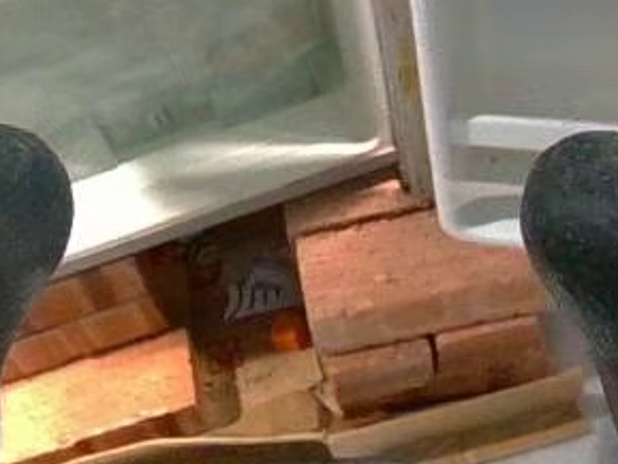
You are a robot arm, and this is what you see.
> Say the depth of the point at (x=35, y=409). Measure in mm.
925mm
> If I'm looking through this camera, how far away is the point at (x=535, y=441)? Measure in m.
0.892m
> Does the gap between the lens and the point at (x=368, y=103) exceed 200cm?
No
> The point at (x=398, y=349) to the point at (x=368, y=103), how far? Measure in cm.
22.8cm
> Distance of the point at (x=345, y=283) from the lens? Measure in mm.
802mm
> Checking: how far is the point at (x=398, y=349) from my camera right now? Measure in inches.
32.8in
